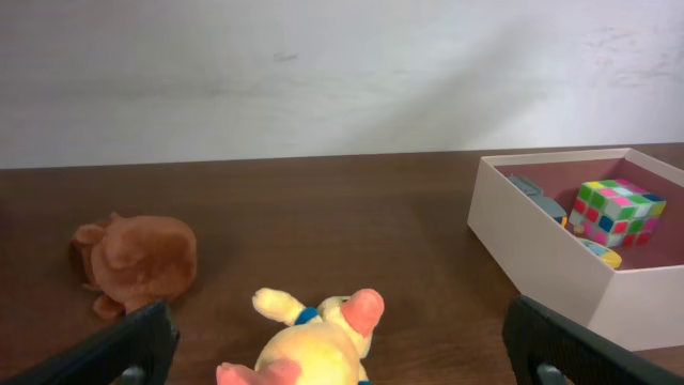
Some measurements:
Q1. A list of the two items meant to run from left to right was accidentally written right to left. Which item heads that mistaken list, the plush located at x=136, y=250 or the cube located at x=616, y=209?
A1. the cube

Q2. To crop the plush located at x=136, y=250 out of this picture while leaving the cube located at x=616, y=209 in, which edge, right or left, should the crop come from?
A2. left

